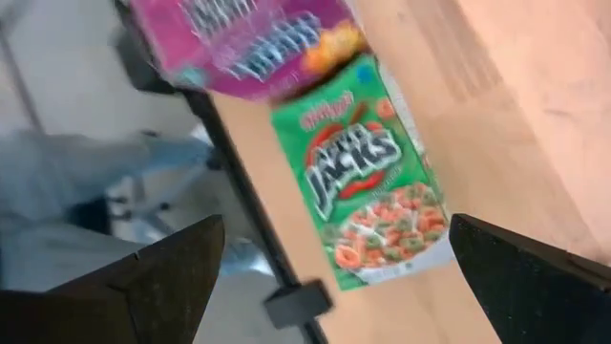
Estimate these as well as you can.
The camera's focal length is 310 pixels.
(1) After mirroring the image horizontally, which of the two has the larger x coordinate, the pink packet at (x=239, y=48) or the green packet at (x=366, y=182)?
a. the green packet
b. the pink packet
Solution: b. the pink packet
(2) Looking from the camera, should the label 'the pink packet at (x=239, y=48) is on the right of the green packet at (x=366, y=182)' be rejected?
a. yes
b. no
Solution: a. yes
